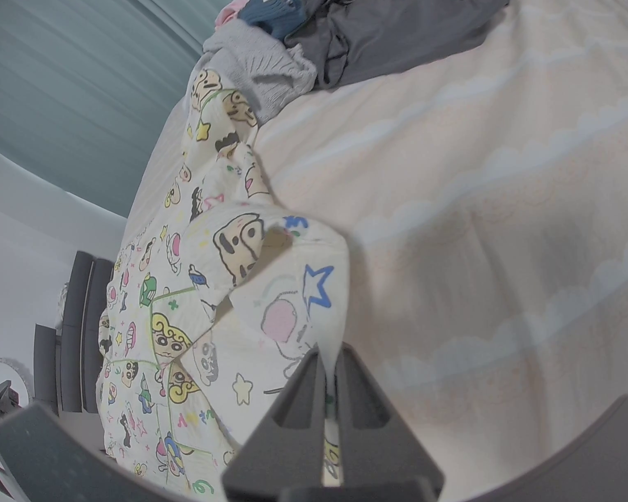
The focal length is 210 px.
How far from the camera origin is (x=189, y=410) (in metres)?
0.137

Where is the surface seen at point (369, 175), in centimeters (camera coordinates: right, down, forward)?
(3.5, -4.8, 12.7)

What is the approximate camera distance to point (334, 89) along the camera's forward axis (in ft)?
0.578

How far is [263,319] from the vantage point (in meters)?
0.120

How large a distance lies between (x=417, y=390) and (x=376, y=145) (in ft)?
0.476

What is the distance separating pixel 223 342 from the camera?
153mm

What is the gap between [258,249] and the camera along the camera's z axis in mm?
121

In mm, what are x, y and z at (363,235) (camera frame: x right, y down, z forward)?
(28, -9, 119)

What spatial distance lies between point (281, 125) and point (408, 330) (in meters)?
0.213

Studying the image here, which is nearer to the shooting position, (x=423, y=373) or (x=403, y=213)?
(x=423, y=373)

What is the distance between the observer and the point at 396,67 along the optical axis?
139mm

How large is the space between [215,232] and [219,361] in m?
0.102

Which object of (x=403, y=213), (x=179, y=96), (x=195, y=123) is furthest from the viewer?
(x=179, y=96)

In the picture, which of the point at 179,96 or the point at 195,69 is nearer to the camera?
the point at 195,69

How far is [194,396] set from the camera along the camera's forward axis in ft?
0.481

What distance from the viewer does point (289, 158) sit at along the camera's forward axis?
173 millimetres

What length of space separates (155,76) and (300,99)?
1.422 m

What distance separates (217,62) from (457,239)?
0.313m

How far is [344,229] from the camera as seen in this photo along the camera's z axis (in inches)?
4.97

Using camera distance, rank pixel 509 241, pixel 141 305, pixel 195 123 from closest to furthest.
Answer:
pixel 509 241 → pixel 195 123 → pixel 141 305

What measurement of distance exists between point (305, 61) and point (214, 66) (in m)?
0.123

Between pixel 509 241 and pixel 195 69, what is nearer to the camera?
pixel 509 241

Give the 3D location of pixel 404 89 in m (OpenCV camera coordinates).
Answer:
(0.071, -0.127, 0.132)
